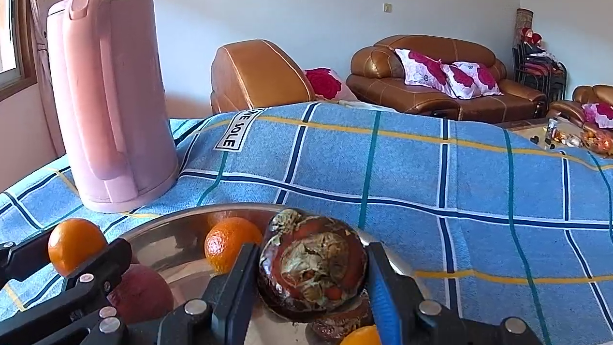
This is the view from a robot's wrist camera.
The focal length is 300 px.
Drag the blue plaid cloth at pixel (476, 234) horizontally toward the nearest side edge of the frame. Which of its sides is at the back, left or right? Left.
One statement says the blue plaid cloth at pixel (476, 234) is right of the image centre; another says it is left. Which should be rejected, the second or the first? The second.
